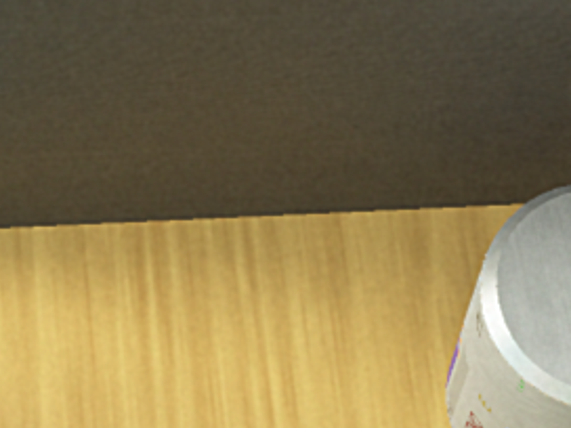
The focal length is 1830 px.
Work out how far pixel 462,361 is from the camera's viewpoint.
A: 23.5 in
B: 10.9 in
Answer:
A
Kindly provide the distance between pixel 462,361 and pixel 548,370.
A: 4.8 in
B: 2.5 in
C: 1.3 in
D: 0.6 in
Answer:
B
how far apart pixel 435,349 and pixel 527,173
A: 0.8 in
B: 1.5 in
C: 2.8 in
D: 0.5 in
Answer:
C
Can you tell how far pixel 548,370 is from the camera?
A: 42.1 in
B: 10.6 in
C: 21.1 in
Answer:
C
